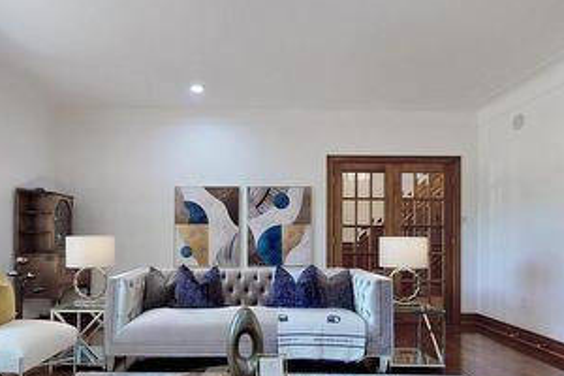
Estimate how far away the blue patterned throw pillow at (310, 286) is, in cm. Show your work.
Edges: (308, 265), (313, 308)
Actual size ≈ 38.7 cm
Size in pixels = √((313 - 308)² + (308 - 265)²) = 43 px
Focal length ≈ 440 px
Depth = focal length · actual size / size in pixels = 440 · 38.7 / 43 = 396.0 cm
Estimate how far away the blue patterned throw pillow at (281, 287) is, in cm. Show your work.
Edges: (281, 266), (281, 307)
Actual size ≈ 37.9 cm
Size in pixels = 307 - 266 = 41 px
Depth = focal length · actual size / size in pixels = 440 · 37.9 / 41 = 406.7 cm
